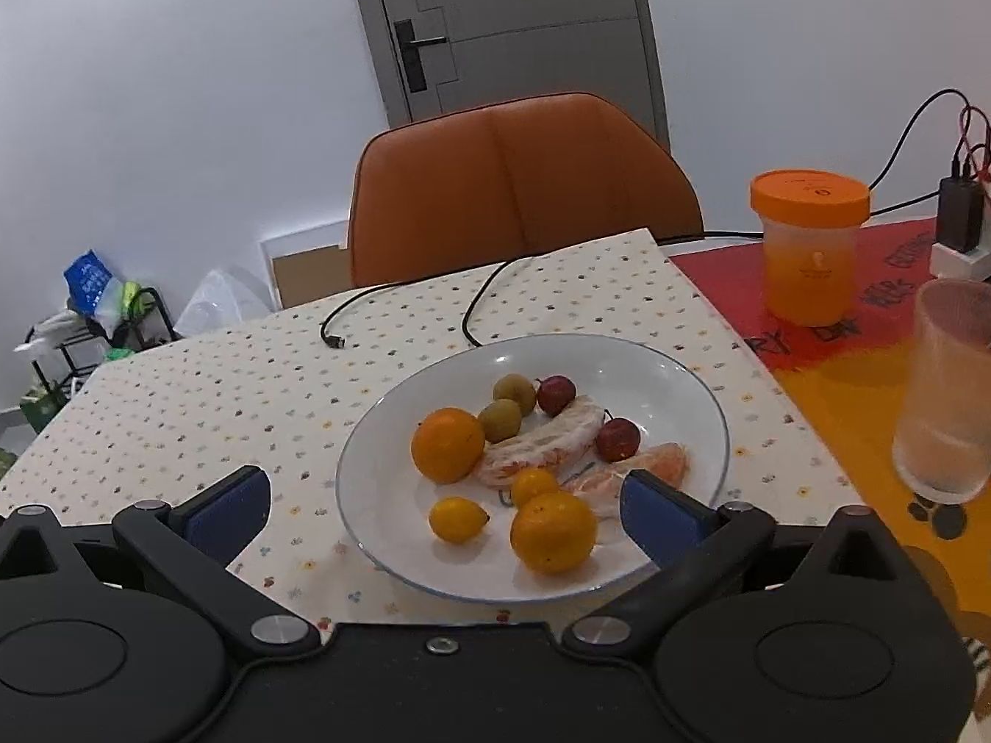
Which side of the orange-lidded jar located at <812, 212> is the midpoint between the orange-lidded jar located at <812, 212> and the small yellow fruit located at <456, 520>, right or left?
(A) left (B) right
A
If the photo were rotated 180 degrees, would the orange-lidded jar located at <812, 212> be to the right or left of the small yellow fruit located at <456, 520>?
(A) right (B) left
B
